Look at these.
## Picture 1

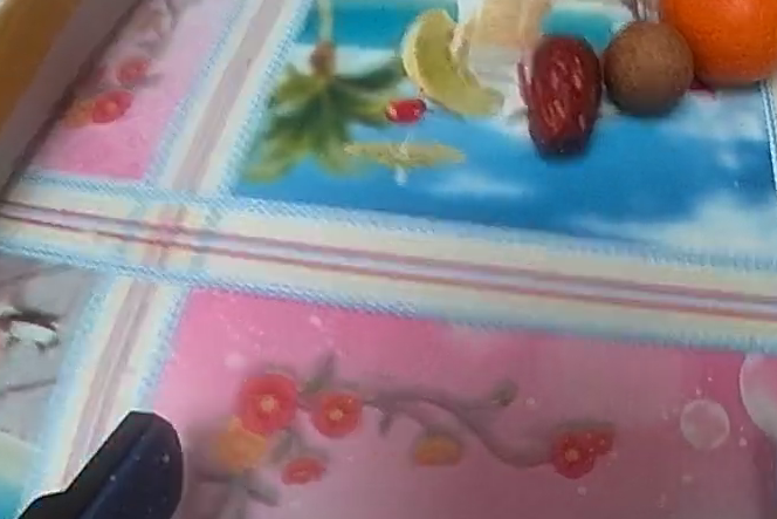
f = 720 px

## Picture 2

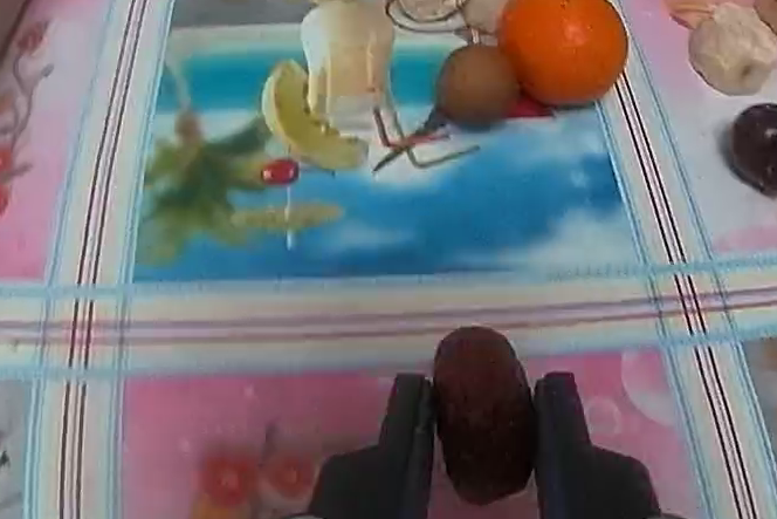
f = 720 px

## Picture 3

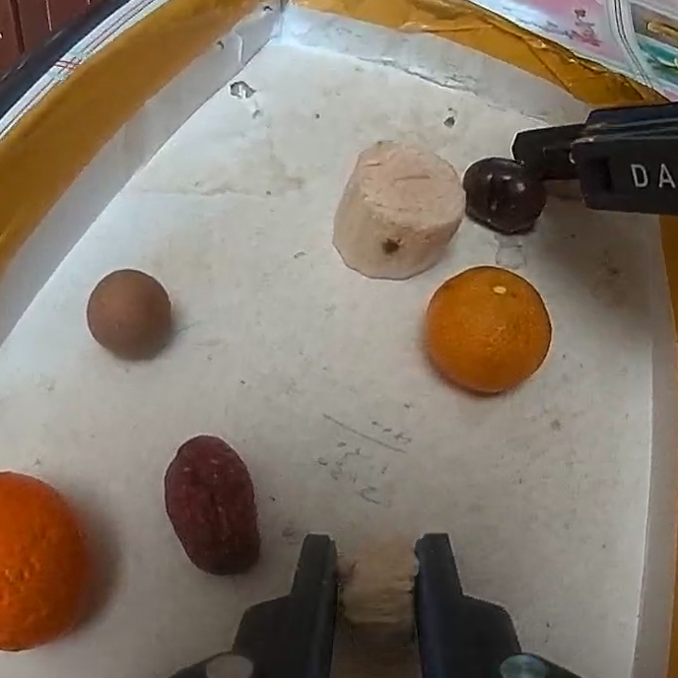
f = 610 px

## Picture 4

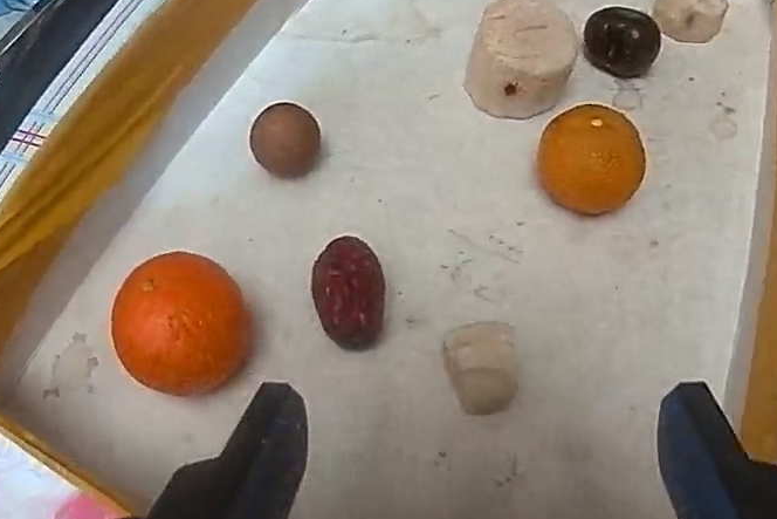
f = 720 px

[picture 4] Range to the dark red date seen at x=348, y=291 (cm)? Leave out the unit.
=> 17.8
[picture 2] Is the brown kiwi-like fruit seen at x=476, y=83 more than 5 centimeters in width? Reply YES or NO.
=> NO.
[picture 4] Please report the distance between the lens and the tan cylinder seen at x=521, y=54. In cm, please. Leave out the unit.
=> 22.1
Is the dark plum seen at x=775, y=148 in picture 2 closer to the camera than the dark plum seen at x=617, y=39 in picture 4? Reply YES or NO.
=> YES.
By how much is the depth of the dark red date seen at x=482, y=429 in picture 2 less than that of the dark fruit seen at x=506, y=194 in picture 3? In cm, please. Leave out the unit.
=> 7.6
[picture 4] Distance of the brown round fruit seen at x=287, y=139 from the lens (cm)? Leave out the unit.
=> 20.1
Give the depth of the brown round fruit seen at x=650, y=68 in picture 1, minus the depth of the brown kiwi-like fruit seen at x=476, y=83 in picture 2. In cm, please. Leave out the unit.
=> -2.5
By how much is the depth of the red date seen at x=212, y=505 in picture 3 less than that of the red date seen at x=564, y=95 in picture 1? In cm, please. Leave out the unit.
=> 3.3
